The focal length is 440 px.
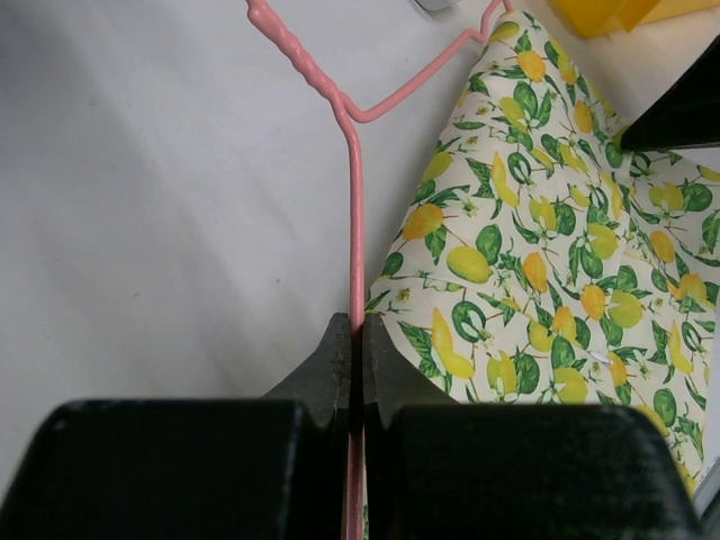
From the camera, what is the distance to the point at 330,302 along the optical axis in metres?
0.22

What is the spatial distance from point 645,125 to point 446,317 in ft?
0.72

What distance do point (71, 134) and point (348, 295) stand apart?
164 millimetres

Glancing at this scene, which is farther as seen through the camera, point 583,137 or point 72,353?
point 583,137

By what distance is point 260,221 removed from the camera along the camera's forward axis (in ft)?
0.75

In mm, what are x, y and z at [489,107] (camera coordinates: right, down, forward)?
(71, -93, 251)

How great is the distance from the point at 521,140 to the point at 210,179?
17.5 cm

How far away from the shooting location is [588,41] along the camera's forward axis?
350 millimetres

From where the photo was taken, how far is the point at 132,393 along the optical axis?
0.19m

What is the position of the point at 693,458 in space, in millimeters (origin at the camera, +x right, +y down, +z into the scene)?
(189, 110, 250)

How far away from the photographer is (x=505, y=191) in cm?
23.6

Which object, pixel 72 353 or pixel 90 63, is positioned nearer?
pixel 72 353

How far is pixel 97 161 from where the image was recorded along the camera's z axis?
0.719 feet

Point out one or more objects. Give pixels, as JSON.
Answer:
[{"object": "pink hanger", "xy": [357, 214]}]

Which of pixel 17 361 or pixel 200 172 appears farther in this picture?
pixel 200 172

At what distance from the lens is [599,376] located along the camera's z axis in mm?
242

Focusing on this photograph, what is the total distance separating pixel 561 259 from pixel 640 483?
0.24 meters

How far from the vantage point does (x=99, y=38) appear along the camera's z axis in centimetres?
24.4
